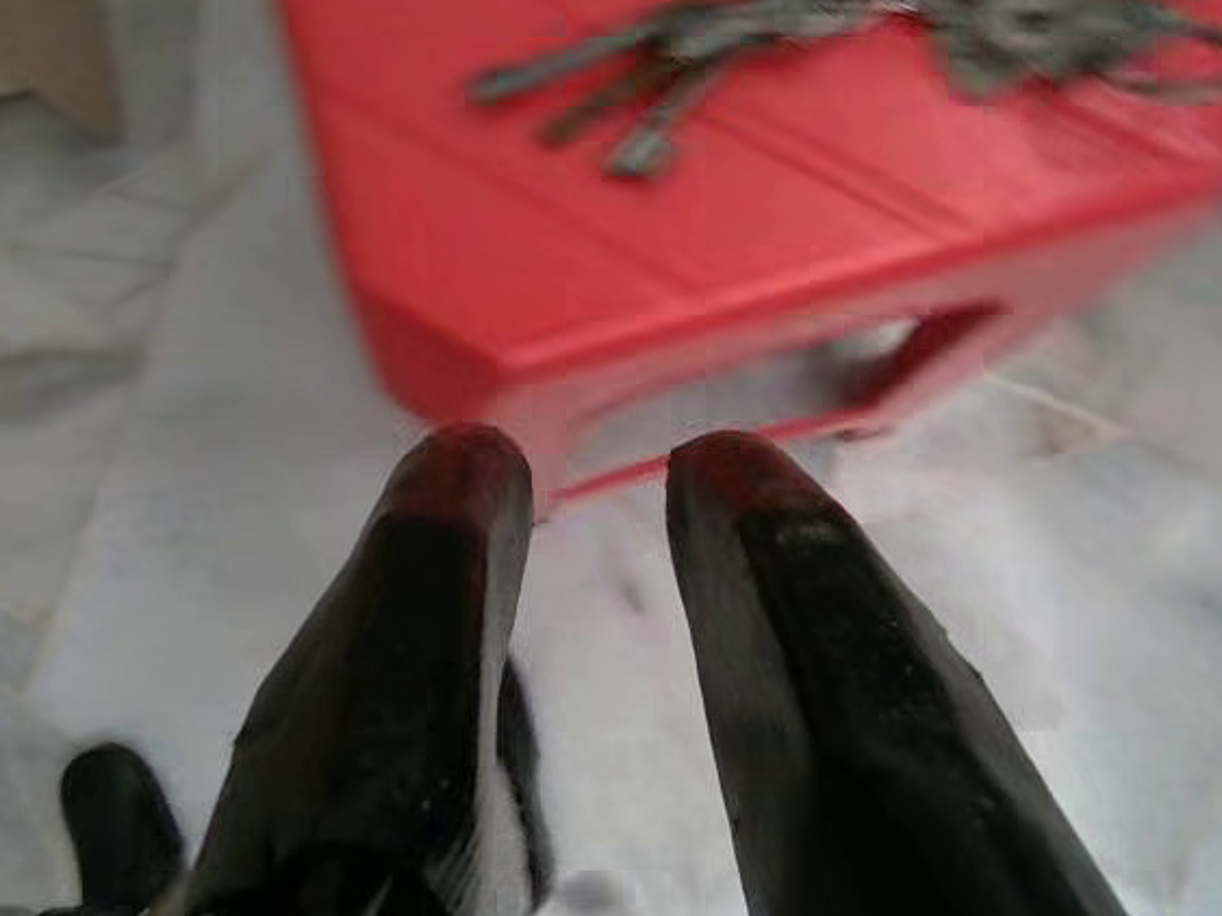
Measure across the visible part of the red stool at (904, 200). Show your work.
True size ≈ 22.8 cm
Opposite edges: (328, 200), (1218, 200)
Size in pixels = 1218 - 328 = 890 px
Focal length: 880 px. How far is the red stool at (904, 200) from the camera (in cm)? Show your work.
Depth = focal length × true size / size in pixels = 880 × 22.8 / 890 = 22.5 cm
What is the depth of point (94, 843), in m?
0.62
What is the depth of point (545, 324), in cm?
22.1
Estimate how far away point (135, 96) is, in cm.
82.7
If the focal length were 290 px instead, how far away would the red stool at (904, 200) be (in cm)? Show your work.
Depth = focal length × true size / size in pixels = 290 × 22.8 / 890 = 7.4 cm
